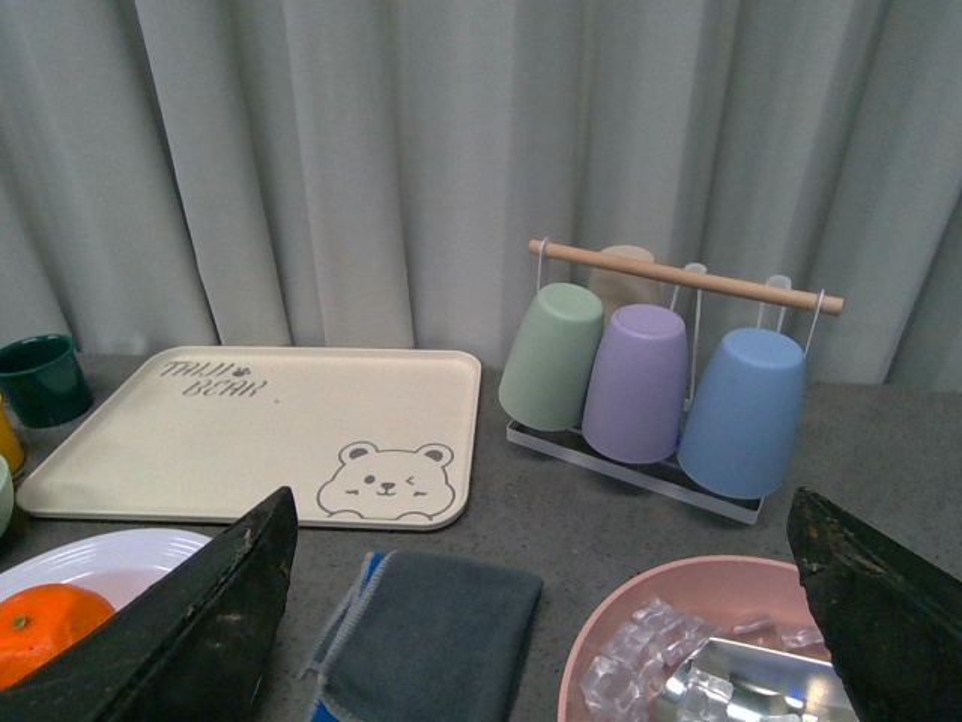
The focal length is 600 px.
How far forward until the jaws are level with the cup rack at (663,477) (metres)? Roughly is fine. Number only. 0.31
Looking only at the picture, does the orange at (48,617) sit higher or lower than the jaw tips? lower
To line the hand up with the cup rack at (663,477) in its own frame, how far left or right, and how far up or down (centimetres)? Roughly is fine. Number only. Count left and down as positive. [-14, 26]
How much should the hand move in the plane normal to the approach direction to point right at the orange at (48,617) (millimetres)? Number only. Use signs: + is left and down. [259, 227]
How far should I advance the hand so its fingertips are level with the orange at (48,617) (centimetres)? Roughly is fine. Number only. 15
